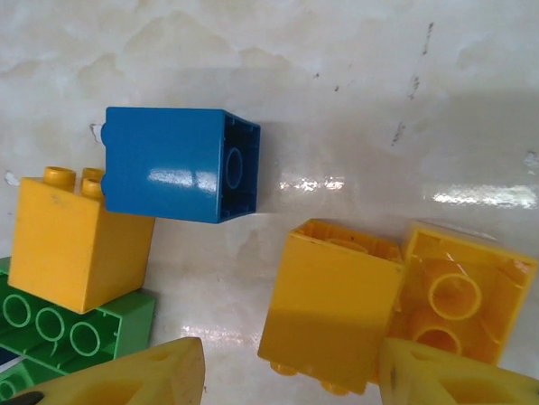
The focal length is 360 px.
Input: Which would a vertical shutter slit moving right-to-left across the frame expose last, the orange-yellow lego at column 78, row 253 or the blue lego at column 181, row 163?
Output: the orange-yellow lego
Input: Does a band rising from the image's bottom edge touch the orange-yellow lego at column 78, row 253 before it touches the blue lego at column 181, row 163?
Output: yes
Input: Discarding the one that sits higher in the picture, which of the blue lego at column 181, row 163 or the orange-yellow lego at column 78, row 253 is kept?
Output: the orange-yellow lego
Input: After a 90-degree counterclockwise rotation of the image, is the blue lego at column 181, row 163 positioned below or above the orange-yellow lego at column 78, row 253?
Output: above
